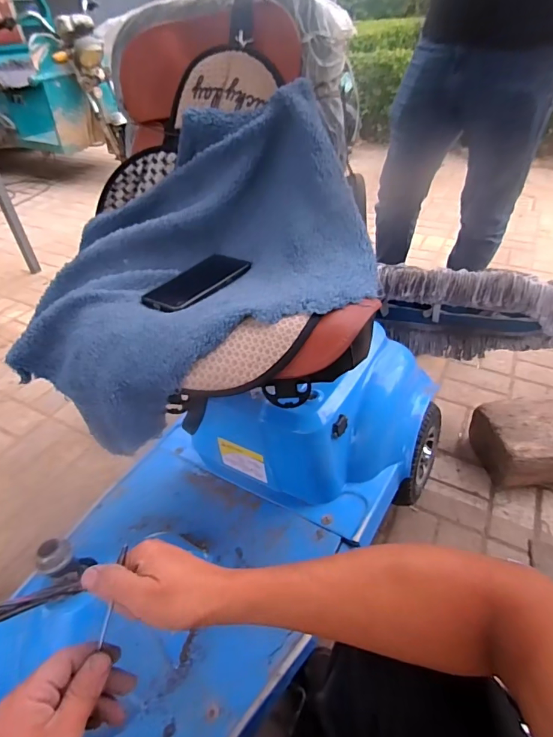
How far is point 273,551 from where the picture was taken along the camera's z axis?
703mm

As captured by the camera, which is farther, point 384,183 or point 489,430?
point 384,183

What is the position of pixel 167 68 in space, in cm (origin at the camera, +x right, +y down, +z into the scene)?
(-16.9, -46.5, 64.8)

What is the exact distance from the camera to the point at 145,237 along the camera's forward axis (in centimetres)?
63.5

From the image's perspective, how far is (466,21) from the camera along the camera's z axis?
35.29 inches

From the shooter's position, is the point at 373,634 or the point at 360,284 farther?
the point at 360,284

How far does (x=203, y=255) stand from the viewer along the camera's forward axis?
68.6 centimetres

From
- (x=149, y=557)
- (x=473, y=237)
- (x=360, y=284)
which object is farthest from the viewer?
(x=473, y=237)

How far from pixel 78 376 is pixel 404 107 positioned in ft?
3.458

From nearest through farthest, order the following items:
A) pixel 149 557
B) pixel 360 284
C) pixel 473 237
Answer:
pixel 149 557 → pixel 360 284 → pixel 473 237

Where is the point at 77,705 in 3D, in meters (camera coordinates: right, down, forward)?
(-0.143, 0.242, 0.308)

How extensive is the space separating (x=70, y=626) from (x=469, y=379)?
3.741ft

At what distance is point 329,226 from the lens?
2.002ft

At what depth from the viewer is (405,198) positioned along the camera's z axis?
1.256 metres

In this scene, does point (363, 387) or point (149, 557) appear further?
point (363, 387)

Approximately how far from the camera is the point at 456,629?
11.98 inches

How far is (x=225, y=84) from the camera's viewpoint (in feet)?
2.103

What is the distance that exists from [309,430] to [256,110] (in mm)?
513

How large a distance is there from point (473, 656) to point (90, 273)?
2.127 feet

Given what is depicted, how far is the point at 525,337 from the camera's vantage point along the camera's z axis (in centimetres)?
92.4

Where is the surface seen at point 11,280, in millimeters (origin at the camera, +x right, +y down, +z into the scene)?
(-1172, -393, 1867)

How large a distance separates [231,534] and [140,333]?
397 millimetres

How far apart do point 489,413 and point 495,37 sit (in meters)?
0.822
